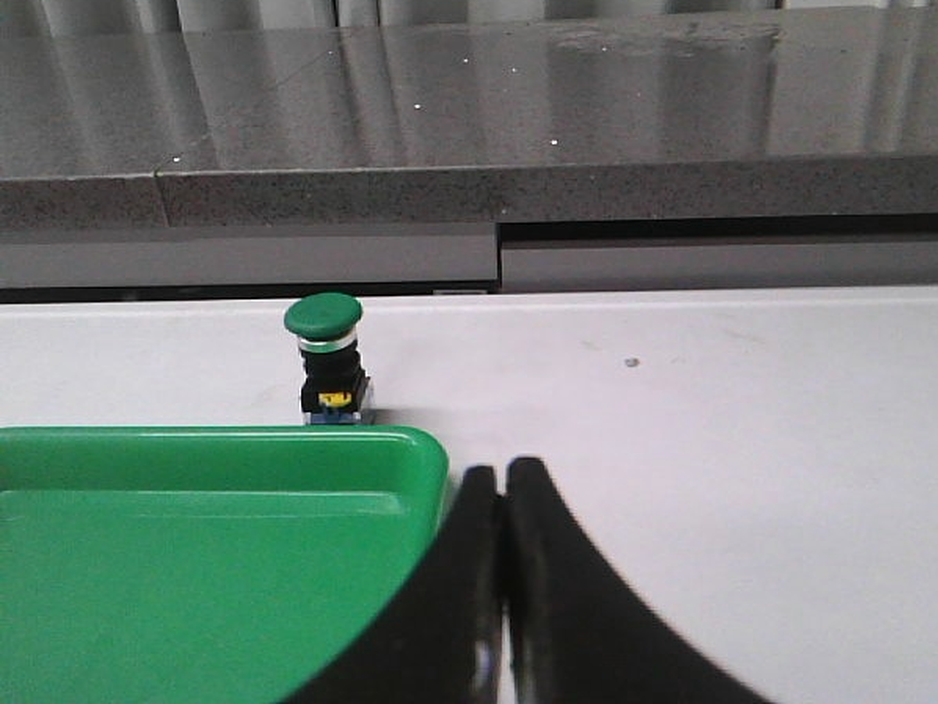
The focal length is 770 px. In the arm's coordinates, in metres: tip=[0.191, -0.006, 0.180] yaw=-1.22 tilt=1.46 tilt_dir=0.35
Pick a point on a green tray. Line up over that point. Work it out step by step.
Green tray: at (185, 563)
Where the gripper would land: below the image
Error right in the image ≈ -0.148 m
Error up in the image ≈ 0.164 m
Image right, in the arm's axes = (cos(yaw), sin(yaw)) = (cos(-1.22), sin(-1.22)) = (0.344, -0.939)
Image up, in the arm's axes = (-sin(yaw), cos(yaw)) = (0.939, 0.344)
Move = error right × image right + error up × image up = -0.148 × (0.344, -0.939) + 0.164 × (0.939, 0.344) = (0.103, 0.195) m
Goal = tip + move = (0.191, -0.006) + (0.103, 0.195) = (0.294, 0.189) m
Distance to move = √(0.103² + 0.195²) = 0.221 m
Already lined up (within 0.02 m)? 0.221 ≥ 0.02, so no
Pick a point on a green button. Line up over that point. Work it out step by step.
Green button: at (322, 315)
Where the gripper would land: below the image
Error right in the image ≈ -0.093 m
Error up in the image ≈ 0.245 m
Image right, in the arm's axes = (cos(yaw), sin(yaw)) = (cos(-1.22), sin(-1.22)) = (0.344, -0.939)
Image up, in the arm's axes = (-sin(yaw), cos(yaw)) = (0.939, 0.344)
Move = error right × image right + error up × image up = -0.093 × (0.344, -0.939) + 0.245 × (0.939, 0.344) = (0.198, 0.172) m
Goal = tip + move = (0.191, -0.006) + (0.198, 0.172) = (0.389, 0.166) m
Distance to move = √(0.198² + 0.172²) = 0.262 m
Already lined up (within 0.02 m)? 0.262 ≥ 0.02, so no
